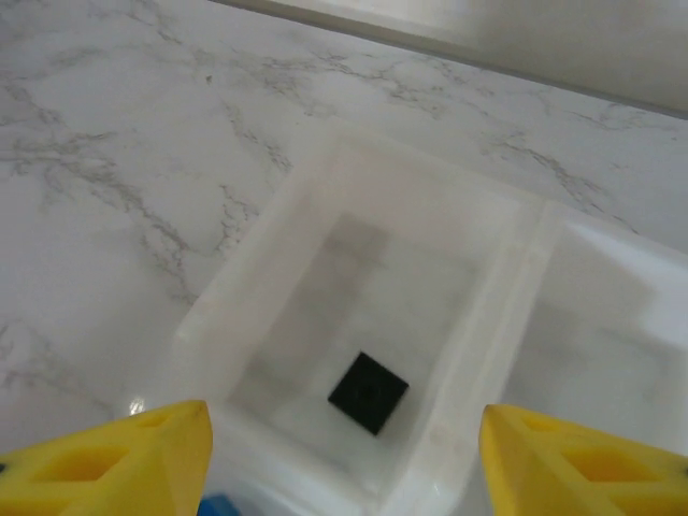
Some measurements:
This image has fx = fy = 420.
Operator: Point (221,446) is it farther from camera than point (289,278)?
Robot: No
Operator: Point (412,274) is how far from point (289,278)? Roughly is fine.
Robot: A straight line from point (289,278) to point (412,274) would be 8 cm long.
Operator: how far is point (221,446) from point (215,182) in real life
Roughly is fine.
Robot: distance from point (215,182) to point (221,446) is roughly 19 cm
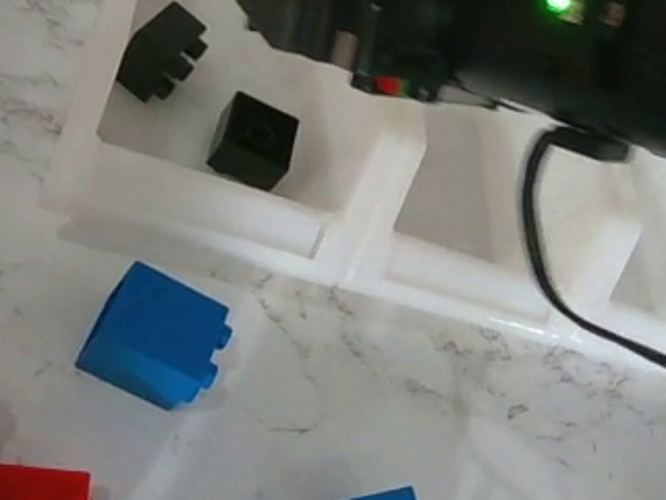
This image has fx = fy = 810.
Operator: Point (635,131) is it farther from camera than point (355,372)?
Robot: No
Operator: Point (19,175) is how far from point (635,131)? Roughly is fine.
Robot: A straight line from point (635,131) to point (19,175) would be 24 cm long.
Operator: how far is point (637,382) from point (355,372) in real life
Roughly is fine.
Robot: distance from point (355,372) to point (637,382) is roughly 18 cm
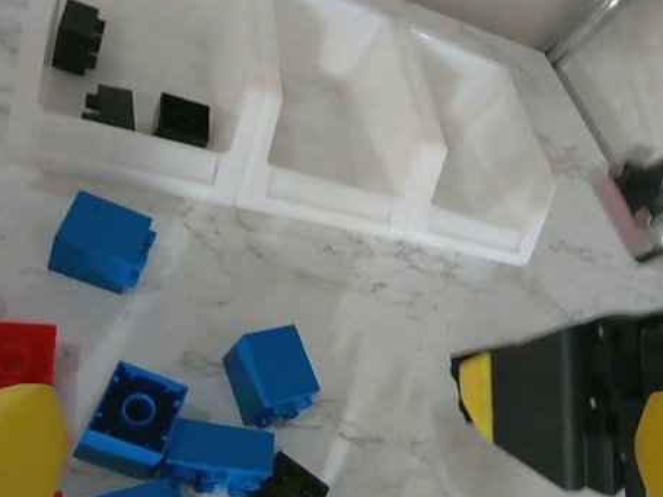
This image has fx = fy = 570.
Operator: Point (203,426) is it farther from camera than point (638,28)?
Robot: No
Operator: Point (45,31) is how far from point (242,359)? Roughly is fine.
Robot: A straight line from point (242,359) to point (45,31) would be 19 cm long.
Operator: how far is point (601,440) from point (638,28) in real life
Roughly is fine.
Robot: distance from point (638,28) to point (601,440) is roughly 71 cm
